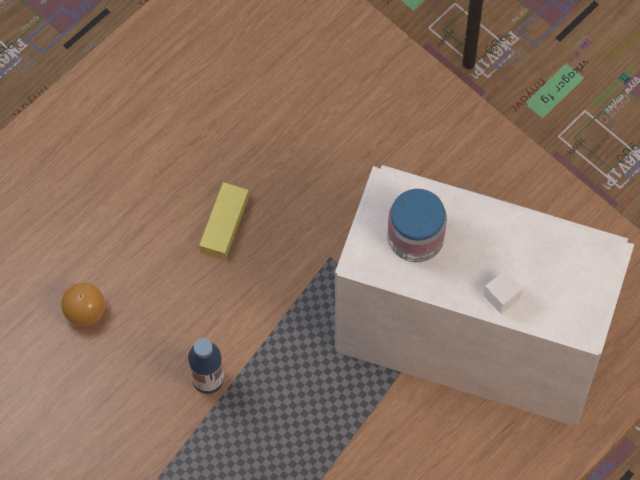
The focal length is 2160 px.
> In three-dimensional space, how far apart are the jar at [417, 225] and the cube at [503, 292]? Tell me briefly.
Around 0.17 metres, point to point.
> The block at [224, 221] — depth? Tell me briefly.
It's about 3.74 metres away.
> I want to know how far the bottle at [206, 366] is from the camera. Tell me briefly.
About 3.54 metres from the camera.
